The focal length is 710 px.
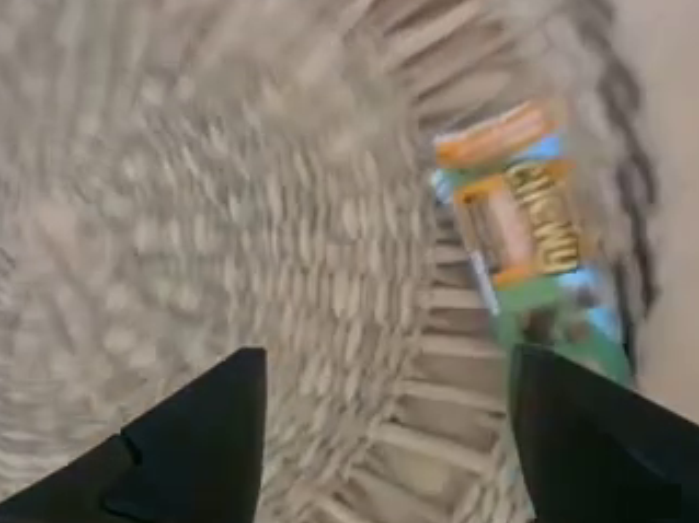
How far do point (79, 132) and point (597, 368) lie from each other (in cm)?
17.4

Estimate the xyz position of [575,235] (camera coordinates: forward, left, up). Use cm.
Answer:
(21.2, -6.6, 0.8)

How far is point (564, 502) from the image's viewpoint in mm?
88

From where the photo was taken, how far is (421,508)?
0.677ft

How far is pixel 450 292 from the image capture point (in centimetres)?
21.2

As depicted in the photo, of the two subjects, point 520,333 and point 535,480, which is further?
point 520,333

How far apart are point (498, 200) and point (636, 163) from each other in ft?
0.138

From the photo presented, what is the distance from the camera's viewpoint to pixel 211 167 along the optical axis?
0.220 m

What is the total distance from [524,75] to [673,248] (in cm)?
6.7

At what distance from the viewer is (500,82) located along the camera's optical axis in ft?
0.722

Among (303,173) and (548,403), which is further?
(303,173)

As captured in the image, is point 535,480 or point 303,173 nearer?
point 535,480

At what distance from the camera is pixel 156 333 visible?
0.215 m

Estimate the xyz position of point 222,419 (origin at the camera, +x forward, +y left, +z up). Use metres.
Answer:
(0.078, 0.014, -0.018)

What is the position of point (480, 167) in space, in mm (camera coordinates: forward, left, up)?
(216, -39, 28)

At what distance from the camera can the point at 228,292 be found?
215 millimetres

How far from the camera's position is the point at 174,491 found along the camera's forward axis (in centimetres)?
6.3

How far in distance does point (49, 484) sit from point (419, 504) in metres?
0.159

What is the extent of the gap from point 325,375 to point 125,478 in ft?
0.486

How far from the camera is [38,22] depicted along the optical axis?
0.228m

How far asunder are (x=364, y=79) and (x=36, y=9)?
0.113 m
